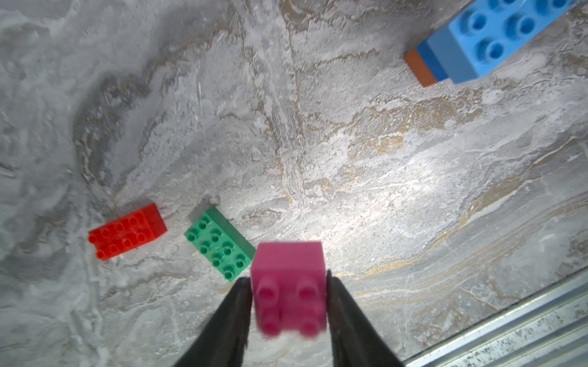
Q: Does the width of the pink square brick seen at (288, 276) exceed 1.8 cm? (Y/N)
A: Y
